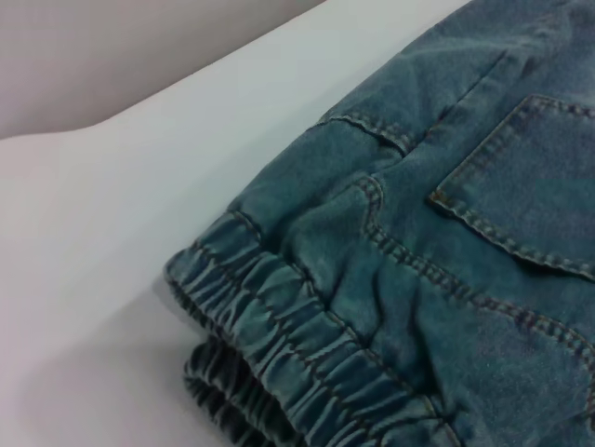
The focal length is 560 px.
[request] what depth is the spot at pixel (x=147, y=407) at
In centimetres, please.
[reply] Around 22.9 centimetres.
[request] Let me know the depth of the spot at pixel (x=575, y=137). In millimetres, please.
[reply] Looks like 310 millimetres.
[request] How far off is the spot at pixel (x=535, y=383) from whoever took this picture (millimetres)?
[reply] It's roughly 202 millimetres from the lens.
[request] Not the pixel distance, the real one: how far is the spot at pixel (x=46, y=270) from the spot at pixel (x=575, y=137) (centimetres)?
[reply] 27.9 centimetres
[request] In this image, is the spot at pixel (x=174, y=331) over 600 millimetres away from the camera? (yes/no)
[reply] no
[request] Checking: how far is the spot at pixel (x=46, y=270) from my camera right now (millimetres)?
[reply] The depth is 262 millimetres.
